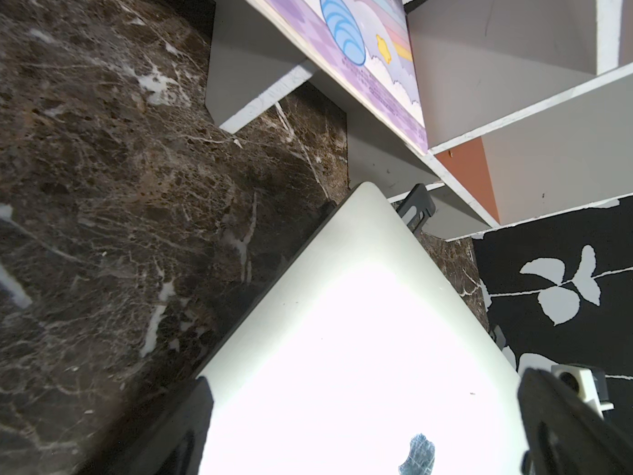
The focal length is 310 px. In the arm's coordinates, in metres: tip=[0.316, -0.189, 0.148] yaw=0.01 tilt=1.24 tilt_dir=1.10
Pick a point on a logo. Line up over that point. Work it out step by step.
Logo: at (414, 470)
Where the gripper would land: (158, 398)
Gap right in the picture ~ 0.136 m
Gap up in the picture ~ -0.037 m
Picture right, in the arm's axes = (cos(yaw), sin(yaw)) = (cos(0.01), sin(0.01)) = (1.000, 0.010)
Picture up, in the arm's axes = (-sin(yaw), cos(yaw)) = (-0.010, 1.000)
Move = gap right * picture right + gap up * picture up = 0.136 * (1.000, 0.010) + (-0.037) * (-0.010, 1.000) = (0.136, -0.036) m
New position = tip + move = (0.316, -0.189) + (0.136, -0.036) = (0.452, -0.225) m
Length of the move = sqrt(0.136**2 + (-0.036)**2) = 0.141 m
Lined up before moving (within 0.02 m)? 0.141 >= 0.02, so no
